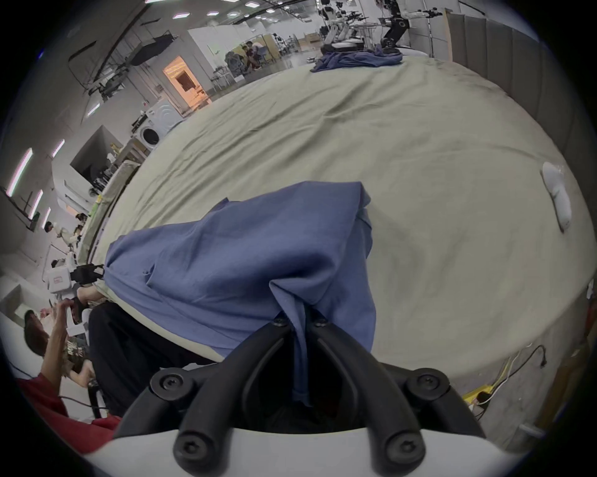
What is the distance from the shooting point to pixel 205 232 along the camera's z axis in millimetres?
133

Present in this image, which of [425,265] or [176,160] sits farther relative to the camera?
[176,160]

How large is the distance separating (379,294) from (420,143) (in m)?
0.193

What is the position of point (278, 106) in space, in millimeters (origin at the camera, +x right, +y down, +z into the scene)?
(-46, -309, 337)

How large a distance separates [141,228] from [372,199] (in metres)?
0.448

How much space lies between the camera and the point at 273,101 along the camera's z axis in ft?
1.216

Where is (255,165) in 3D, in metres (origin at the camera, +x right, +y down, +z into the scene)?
(-0.063, -0.108, 0.239)

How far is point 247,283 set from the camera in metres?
0.105

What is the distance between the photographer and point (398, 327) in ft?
0.345

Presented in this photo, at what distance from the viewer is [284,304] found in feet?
0.292

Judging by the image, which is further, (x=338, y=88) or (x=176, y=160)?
(x=176, y=160)

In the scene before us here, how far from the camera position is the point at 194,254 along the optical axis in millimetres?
134

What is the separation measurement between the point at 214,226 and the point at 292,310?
0.092 m

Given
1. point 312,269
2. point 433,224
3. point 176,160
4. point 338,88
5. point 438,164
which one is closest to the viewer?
point 312,269

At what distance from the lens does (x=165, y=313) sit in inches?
5.49

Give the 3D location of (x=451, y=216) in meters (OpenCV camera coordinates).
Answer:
(0.141, -0.021, 0.122)

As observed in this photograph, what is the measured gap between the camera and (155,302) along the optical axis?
0.144 m

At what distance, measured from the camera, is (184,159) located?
37.8 cm

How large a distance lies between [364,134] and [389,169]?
0.244ft

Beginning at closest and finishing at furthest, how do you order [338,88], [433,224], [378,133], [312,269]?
[312,269] < [433,224] < [378,133] < [338,88]

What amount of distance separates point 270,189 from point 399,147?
0.551ft

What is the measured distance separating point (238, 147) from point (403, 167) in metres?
0.272

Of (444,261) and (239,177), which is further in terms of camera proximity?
(239,177)
